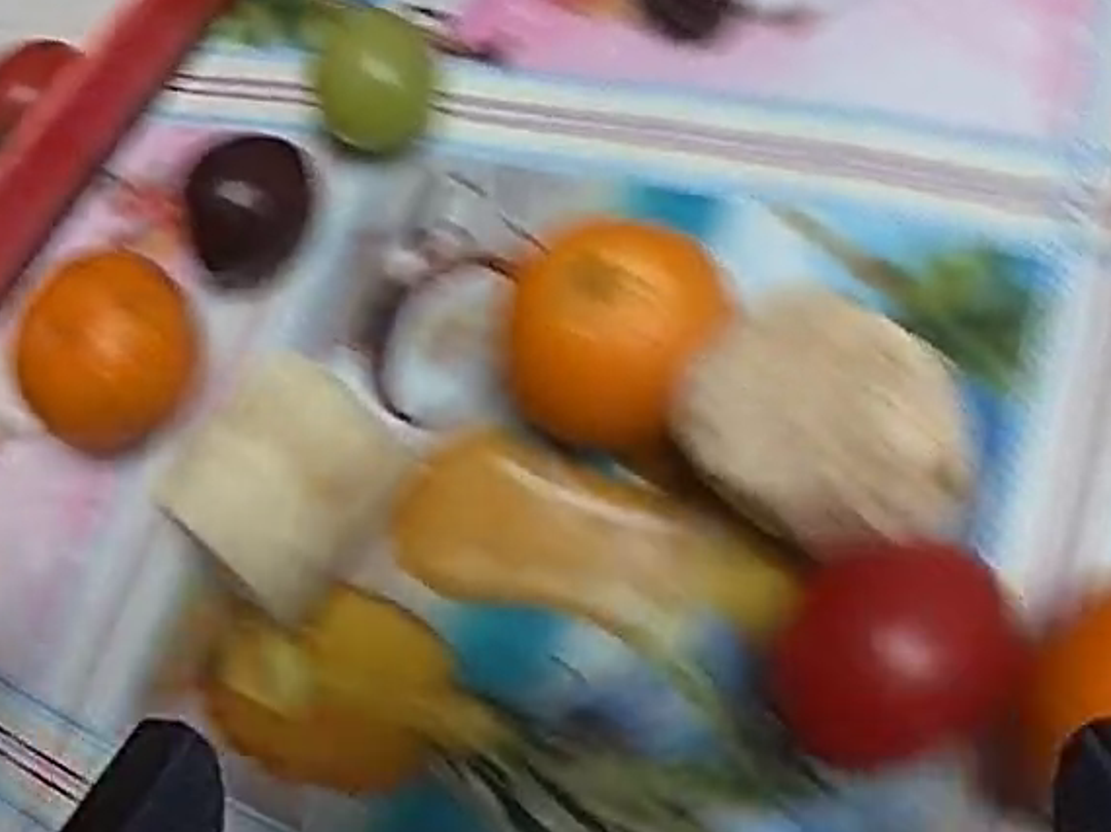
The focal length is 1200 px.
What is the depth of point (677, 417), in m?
0.16
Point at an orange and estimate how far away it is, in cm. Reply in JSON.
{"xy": [618, 301], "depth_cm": 16.4}
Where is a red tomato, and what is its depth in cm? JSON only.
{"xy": [899, 651], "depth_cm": 13.6}
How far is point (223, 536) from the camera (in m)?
0.17
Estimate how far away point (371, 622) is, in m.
0.18
